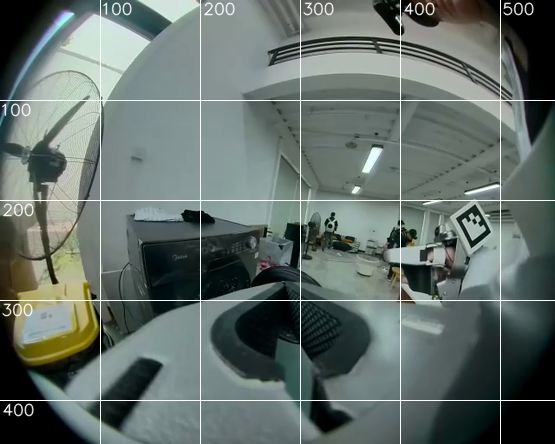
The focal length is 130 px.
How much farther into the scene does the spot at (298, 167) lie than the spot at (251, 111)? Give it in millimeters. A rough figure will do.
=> By about 2191 mm.
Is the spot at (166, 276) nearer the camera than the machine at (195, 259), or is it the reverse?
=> The spot at (166, 276) is nearer the lens.
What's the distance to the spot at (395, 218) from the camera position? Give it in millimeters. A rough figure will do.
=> Maybe 4899 mm.
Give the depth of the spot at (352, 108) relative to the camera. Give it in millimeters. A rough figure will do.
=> Looks like 1410 mm.
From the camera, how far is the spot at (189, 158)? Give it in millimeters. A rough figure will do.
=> About 957 mm.
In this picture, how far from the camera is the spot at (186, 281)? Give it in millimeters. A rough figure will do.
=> Around 362 mm.
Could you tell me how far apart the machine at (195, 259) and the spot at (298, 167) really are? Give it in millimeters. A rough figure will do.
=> I'd say 3749 mm.
